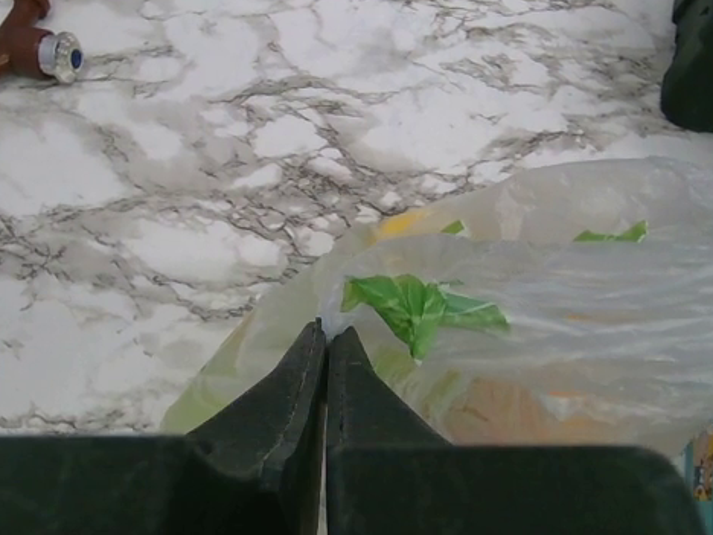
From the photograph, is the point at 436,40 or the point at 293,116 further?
the point at 436,40

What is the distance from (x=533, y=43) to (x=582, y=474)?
1.917 ft

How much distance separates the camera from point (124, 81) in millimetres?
488

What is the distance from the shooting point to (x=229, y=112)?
48.7cm

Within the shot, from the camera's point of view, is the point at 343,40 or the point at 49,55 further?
the point at 343,40

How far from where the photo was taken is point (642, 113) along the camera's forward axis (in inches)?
20.91

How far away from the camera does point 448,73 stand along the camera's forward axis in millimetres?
526

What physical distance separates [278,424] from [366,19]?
0.52 metres

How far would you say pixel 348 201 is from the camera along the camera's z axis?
46.6cm

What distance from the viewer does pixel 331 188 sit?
0.47 m

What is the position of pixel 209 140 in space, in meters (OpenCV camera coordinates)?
(-0.117, -0.101, 0.474)

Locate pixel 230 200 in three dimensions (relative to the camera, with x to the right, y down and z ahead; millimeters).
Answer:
(-96, -51, 456)

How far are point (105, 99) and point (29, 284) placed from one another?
6.43 inches

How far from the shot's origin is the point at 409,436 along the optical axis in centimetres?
8.1

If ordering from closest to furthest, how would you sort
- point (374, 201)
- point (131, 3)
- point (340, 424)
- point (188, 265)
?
point (340, 424), point (188, 265), point (374, 201), point (131, 3)

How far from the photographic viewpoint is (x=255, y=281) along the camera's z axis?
43.3 centimetres

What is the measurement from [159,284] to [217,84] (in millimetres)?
181

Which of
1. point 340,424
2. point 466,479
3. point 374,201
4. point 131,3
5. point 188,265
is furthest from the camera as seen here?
point 131,3

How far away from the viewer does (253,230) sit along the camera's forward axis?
0.45 m

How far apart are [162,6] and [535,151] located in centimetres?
35.0

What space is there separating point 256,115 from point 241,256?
0.13 metres

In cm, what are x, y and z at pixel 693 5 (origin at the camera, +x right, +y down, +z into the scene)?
(29.4, -22.9, 51.4)

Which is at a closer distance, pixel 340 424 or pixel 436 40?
pixel 340 424
